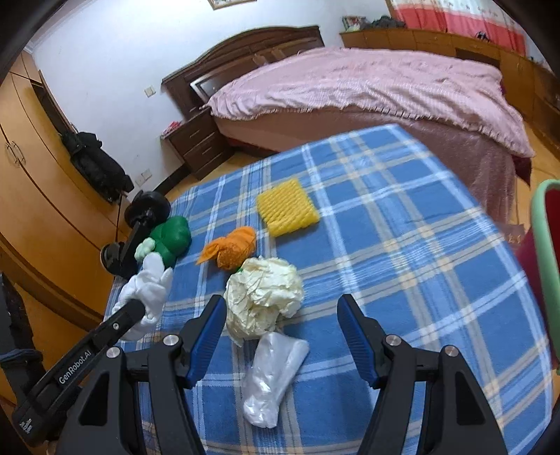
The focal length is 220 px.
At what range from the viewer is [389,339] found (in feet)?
0.238

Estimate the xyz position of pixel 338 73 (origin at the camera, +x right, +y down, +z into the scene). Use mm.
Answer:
(334, -989, 927)

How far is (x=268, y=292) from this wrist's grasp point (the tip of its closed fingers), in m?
0.012

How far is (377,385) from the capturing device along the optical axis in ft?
0.199

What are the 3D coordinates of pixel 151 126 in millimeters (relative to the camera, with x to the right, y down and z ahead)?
(-1182, -1065, 1481)

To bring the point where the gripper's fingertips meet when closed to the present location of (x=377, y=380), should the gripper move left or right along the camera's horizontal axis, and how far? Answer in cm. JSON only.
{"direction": "right", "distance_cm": 3.3}

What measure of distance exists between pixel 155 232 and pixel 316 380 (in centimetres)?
29.8

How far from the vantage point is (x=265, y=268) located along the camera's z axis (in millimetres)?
145

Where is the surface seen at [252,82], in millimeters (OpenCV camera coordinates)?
(-228, -1294, 1364)

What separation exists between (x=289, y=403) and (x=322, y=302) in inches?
3.38

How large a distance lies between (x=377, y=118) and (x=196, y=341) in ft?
2.473

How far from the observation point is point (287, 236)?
0.226 meters

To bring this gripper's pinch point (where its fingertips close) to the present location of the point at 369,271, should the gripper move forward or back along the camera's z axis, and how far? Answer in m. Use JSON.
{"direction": "forward", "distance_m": 0.040}

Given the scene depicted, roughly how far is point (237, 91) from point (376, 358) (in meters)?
1.786

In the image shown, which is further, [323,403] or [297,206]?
[297,206]

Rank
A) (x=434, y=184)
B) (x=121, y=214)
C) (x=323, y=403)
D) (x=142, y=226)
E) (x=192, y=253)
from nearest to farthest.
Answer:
(x=323, y=403)
(x=434, y=184)
(x=192, y=253)
(x=142, y=226)
(x=121, y=214)

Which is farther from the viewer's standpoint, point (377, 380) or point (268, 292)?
point (268, 292)

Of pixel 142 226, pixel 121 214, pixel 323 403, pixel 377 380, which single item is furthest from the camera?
pixel 121 214

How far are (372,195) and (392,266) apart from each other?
9.0cm

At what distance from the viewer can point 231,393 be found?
5.71 inches

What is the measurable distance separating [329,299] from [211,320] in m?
0.105

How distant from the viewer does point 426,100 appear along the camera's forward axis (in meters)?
0.430

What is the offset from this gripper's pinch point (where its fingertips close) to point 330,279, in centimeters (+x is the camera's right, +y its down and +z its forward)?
(4.2, -0.5, 4.9)

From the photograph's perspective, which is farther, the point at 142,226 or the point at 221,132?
the point at 221,132

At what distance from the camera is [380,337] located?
7.7cm

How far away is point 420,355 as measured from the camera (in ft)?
0.215

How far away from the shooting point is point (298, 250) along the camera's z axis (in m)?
0.209
